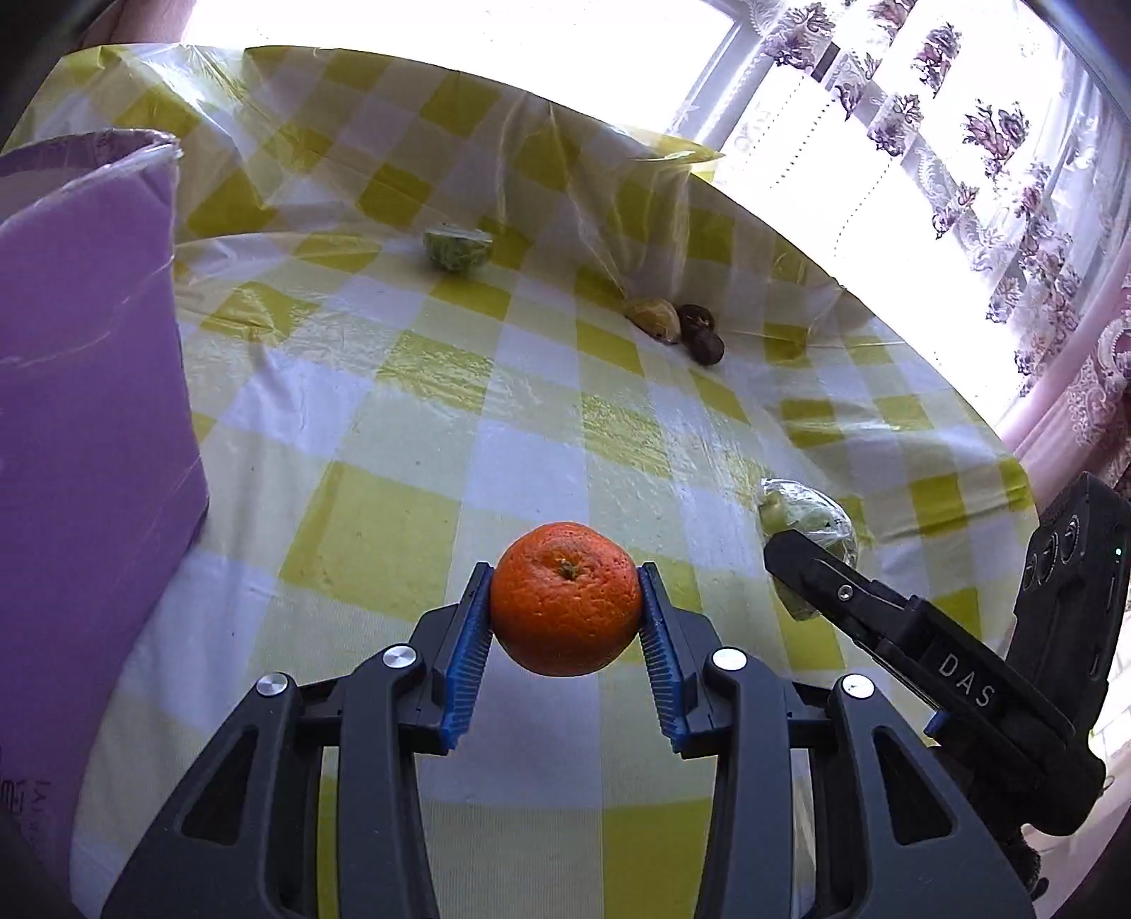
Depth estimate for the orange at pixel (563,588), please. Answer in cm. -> 10.1cm
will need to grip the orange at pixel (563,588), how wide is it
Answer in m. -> 0.038m
